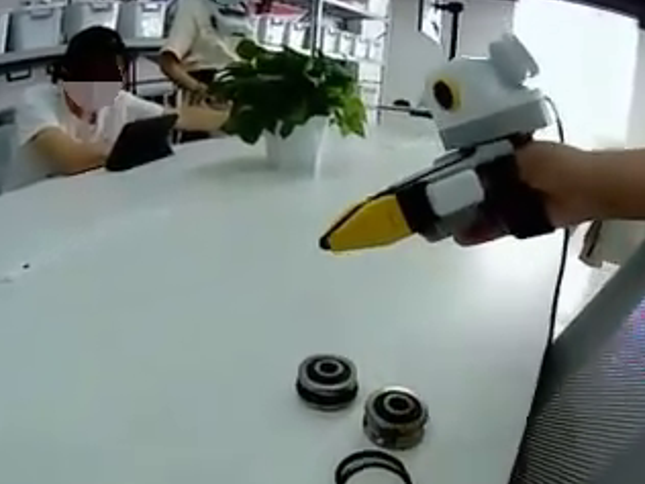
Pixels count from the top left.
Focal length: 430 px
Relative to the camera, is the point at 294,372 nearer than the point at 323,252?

yes

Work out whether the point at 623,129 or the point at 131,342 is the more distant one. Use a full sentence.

When the point at 623,129 and the point at 131,342 are compared by camera distance, the farther is the point at 623,129.

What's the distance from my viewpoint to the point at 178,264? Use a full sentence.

The point at 178,264 is at a depth of 492 mm.

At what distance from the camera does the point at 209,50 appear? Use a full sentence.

The picture puts the point at 209,50 at a depth of 1609 mm.

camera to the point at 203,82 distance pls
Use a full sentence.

The distance between the lens and the point at 203,82 is 1625 mm.

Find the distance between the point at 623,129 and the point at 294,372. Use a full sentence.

The direct distance between the point at 623,129 and the point at 294,372 works out to 5982 mm.

